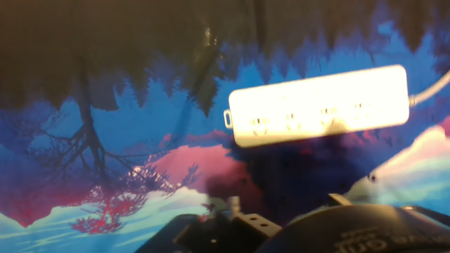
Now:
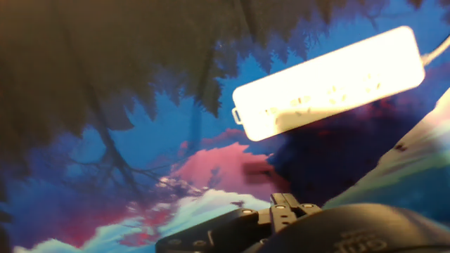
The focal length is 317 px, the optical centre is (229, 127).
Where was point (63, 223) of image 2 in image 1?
[17, 196]
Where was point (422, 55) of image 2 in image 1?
[409, 95]
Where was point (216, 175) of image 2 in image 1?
[192, 173]
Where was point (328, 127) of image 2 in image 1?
[312, 147]
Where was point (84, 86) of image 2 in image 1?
[74, 55]
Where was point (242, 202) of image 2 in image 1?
[212, 205]
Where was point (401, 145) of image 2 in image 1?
[374, 176]
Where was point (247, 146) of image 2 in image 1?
[230, 150]
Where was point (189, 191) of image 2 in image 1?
[161, 185]
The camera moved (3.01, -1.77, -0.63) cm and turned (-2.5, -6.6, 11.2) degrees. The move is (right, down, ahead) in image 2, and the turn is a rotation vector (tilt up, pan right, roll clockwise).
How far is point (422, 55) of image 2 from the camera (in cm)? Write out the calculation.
Same point in image 1: (409, 95)
Lens distortion: small
Corrected for the turn = (409, 95) rotated by (2.5, 6.6, -11.2) degrees = (450, 37)
Parallax in x = 450 − 422 = 28 px
Pixels from centre = 450 − 229 = 221 px
Depth = (focal length × move right − pixels from centre × move ahead) / parallax = (317 × 3.01 − 221 × (-0.63)) / 28 = (954.17 − (-139.23)) / 28 = 1093.4 / 28 = 39.1 cm
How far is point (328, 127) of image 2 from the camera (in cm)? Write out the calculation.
Same point in image 1: (312, 147)
Lens distortion: small
Corrected for the turn = (312, 147) rotated by (2.5, 6.6, -11.2) degrees = (353, 113)
Parallax in x = 353 − 328 = 25 px
Pixels from centre = 353 − 229 = 124 px
Depth = (focal length × move right − pixels from centre × move ahead) / parallax = (317 × 3.01 − 124 × (-0.63)) / 25 = (954.17 − (-78.12)) / 25 = 1032.29 / 25 = 41.3 cm
